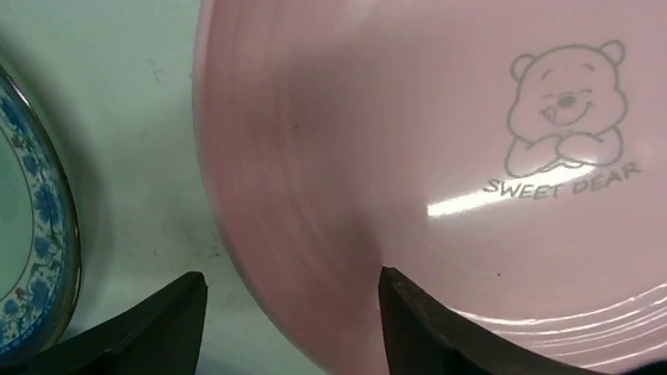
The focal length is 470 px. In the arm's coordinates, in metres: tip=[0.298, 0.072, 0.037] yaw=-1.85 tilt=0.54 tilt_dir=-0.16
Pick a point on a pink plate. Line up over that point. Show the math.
Pink plate: pixel (450, 107)
Spot straight below the gripper: (292, 279)
Offset right in the picture: about 0.047 m
Offset up in the picture: about 0.053 m
Picture right, in the arm's axes = (cos(yaw), sin(yaw)) = (cos(-1.85), sin(-1.85)) = (-0.276, -0.961)
Picture up, in the arm's axes = (-sin(yaw), cos(yaw)) = (0.961, -0.276)
Move = offset right * picture right + offset up * picture up = 0.047 * (-0.276, -0.961) + 0.053 * (0.961, -0.276) = (0.038, -0.060) m
Target = tip + move = (0.298, 0.072) + (0.038, -0.060) = (0.336, 0.012) m
Length of the move = sqrt(0.038^2 + (-0.060)^2) = 0.071 m
Lined up before moving (within 0.02 m)? 0.071 >= 0.02, so no
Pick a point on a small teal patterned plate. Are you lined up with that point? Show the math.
Small teal patterned plate: pixel (2, 262)
Spot straight below the gripper: (292, 279)
Offset right in the picture: about -0.101 m
Offset up in the picture: about 0.002 m
Picture right, in the arm's axes = (cos(yaw), sin(yaw)) = (cos(-1.85), sin(-1.85)) = (-0.276, -0.961)
Picture up, in the arm's axes = (-sin(yaw), cos(yaw)) = (0.961, -0.276)
Move = offset right * picture right + offset up * picture up = -0.101 * (-0.276, -0.961) + 0.002 * (0.961, -0.276) = (0.030, 0.097) m
Target = tip + move = (0.298, 0.072) + (0.030, 0.097) = (0.328, 0.169) m
Length of the move = sqrt(0.030^2 + 0.097^2) = 0.102 m
Lined up (within 0.02 m)? 0.102 >= 0.02, so no
